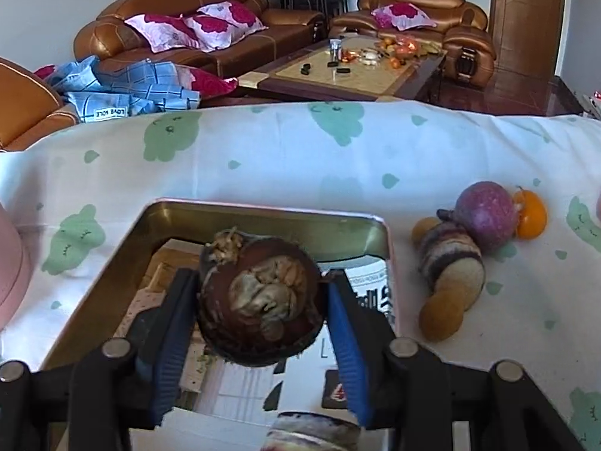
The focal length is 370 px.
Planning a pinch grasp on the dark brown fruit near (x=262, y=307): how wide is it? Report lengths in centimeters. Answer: 3.7
